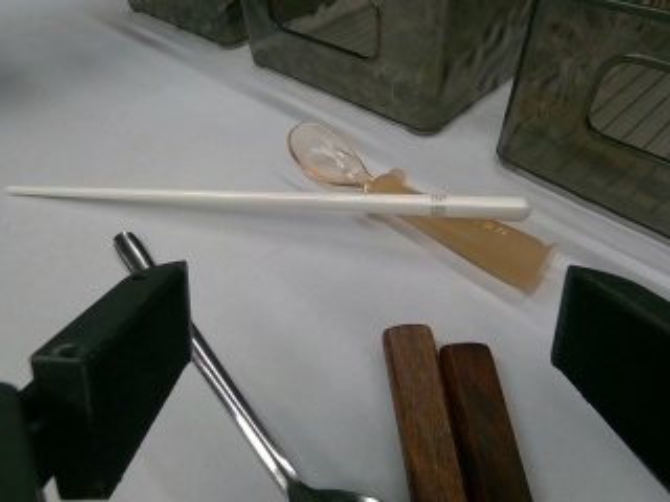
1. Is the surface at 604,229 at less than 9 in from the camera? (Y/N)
Y
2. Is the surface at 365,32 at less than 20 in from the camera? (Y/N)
Y
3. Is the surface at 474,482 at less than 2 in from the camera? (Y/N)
N
